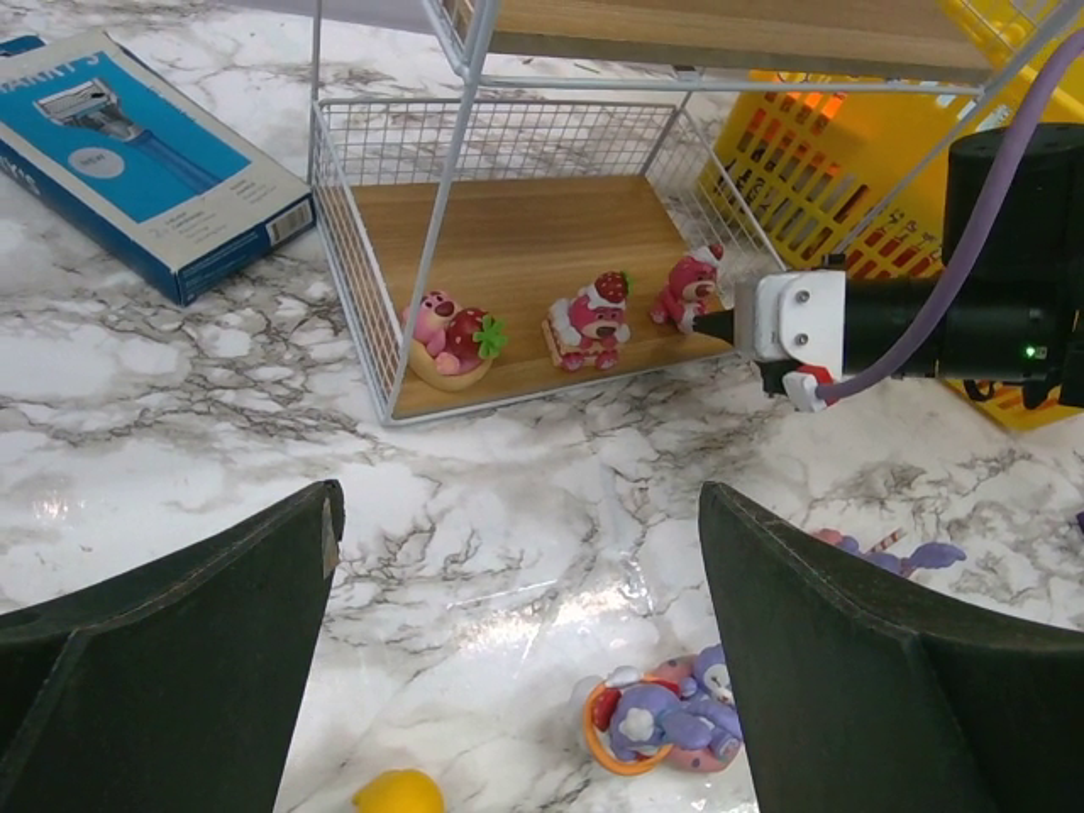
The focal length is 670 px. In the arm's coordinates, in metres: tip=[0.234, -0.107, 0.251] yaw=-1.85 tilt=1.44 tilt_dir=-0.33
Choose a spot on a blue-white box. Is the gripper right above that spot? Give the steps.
Blue-white box: pixel (104, 139)
Where the gripper would land: (388, 684)
Error right in the picture ≈ -0.219 m
Error up in the picture ≈ 0.303 m
Picture right, in the arm's axes = (cos(yaw), sin(yaw)) = (cos(-1.85), sin(-1.85)) = (-0.276, -0.961)
Picture up, in the arm's axes = (-sin(yaw), cos(yaw)) = (0.961, -0.276)
Move = error right · picture right + error up · picture up = -0.219 · (-0.276, -0.961) + 0.303 · (0.961, -0.276) = (0.352, 0.127) m
Goal = tip + move = (0.234, -0.107) + (0.352, 0.127) = (0.586, 0.020) m
Distance to move = √(0.352² + 0.127²) = 0.374 m
Lined up (within 0.02 m)? 0.374 ≥ 0.02, so no
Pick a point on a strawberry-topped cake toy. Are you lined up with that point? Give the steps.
Strawberry-topped cake toy: pixel (585, 329)
Where the gripper would land: (388, 684)
Error right in the picture ≈ 0.094 m
Error up in the picture ≈ 0.213 m
Picture right, in the arm's axes = (cos(yaw), sin(yaw)) = (cos(-1.85), sin(-1.85)) = (-0.276, -0.961)
Picture up, in the arm's axes = (-sin(yaw), cos(yaw)) = (0.961, -0.276)
Move = error right · picture right + error up · picture up = 0.094 · (-0.276, -0.961) + 0.213 · (0.961, -0.276) = (0.179, -0.149) m
Goal = tip + move = (0.234, -0.107) + (0.179, -0.149) = (0.413, -0.256) m
Distance to move = √(0.179² + (-0.149)²) = 0.233 m
Lined up (within 0.02 m)? 0.233 ≥ 0.02, so no
